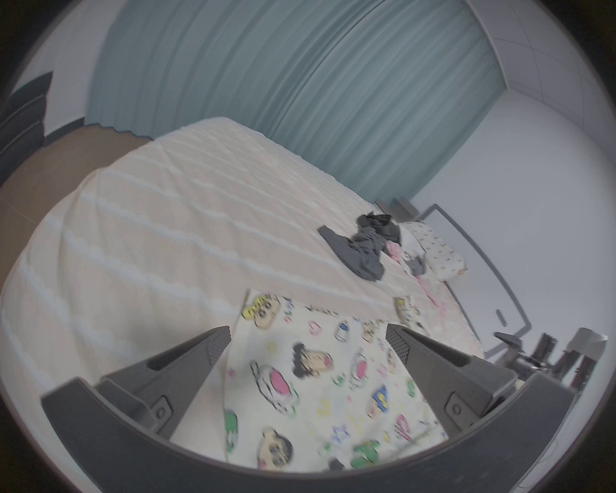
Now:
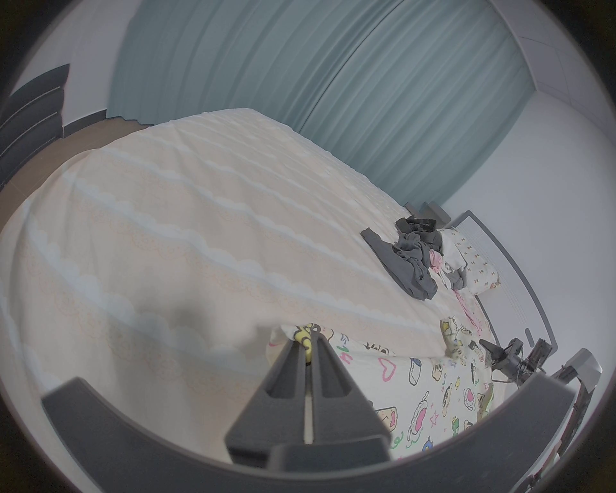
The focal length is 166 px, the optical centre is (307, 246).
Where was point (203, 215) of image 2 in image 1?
[198, 223]
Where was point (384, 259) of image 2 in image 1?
[336, 249]
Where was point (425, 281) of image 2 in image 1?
[371, 265]
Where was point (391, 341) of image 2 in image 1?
[335, 307]
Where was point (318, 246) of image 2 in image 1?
[279, 241]
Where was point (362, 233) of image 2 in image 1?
[318, 229]
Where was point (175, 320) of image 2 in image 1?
[189, 285]
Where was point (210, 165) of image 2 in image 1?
[197, 183]
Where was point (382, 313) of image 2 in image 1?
[329, 287]
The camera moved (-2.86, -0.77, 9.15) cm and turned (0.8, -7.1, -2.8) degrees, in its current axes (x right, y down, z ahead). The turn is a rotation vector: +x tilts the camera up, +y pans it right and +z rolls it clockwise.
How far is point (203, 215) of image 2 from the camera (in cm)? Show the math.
Same point in image 1: (198, 223)
Lens distortion: too large to triangulate
Depth ≈ 15.4 cm
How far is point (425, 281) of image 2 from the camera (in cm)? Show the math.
Same point in image 1: (371, 265)
Lens distortion: too large to triangulate
Depth ≈ 28.1 cm
